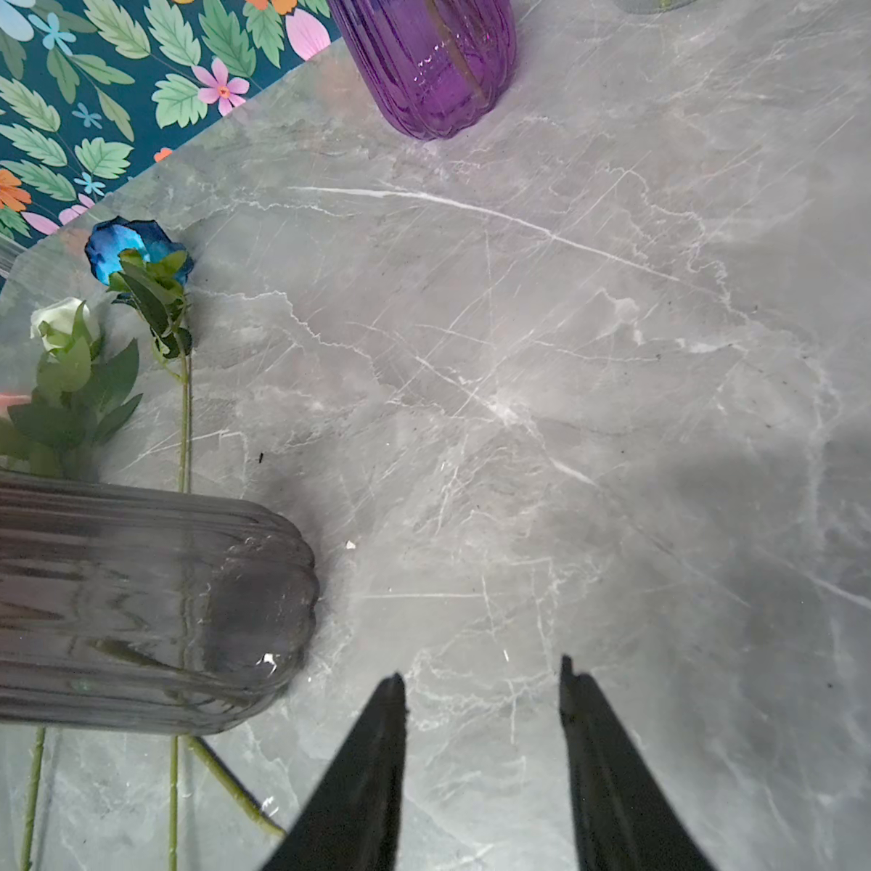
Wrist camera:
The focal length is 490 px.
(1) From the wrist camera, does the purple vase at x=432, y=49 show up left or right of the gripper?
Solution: left
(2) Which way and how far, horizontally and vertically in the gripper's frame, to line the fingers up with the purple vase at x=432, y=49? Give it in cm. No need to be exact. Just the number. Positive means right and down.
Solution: (-3, -14)
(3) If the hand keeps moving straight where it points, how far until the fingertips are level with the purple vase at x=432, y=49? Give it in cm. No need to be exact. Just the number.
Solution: 31
